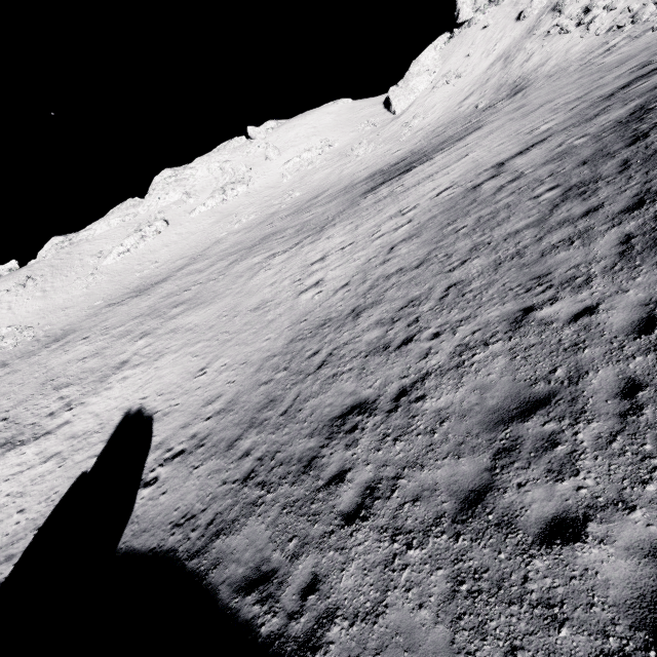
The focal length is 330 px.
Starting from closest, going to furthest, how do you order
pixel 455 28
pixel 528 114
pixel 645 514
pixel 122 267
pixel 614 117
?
pixel 645 514 < pixel 614 117 < pixel 528 114 < pixel 122 267 < pixel 455 28

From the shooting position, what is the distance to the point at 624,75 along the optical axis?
1675 centimetres

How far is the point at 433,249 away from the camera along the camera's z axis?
12844mm

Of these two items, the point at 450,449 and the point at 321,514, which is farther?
the point at 321,514

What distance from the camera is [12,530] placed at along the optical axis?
13797mm

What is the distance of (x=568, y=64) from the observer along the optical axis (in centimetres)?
3206

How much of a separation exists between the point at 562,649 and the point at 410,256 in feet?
40.0

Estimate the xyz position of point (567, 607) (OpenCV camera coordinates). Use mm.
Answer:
(2595, 3031, 3572)

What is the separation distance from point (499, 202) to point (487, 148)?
9185 mm

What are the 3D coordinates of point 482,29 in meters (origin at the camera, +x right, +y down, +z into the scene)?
(23.71, -45.92, 50.41)

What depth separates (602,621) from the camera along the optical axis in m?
3.34

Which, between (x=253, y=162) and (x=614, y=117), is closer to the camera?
(x=614, y=117)

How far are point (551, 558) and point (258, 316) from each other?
1700 cm

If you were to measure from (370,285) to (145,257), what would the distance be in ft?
161

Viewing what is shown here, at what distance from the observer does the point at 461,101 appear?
44188mm

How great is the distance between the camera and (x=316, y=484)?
7402 millimetres

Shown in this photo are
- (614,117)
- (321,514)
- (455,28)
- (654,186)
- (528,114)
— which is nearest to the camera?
(321,514)

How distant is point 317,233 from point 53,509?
21.7 meters

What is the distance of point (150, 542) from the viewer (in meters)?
9.48

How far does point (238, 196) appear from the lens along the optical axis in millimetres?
57719

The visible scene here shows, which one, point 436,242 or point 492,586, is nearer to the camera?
point 492,586

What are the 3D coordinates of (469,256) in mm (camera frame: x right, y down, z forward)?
(4656, -2387, 10836)

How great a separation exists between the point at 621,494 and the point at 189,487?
10.8m
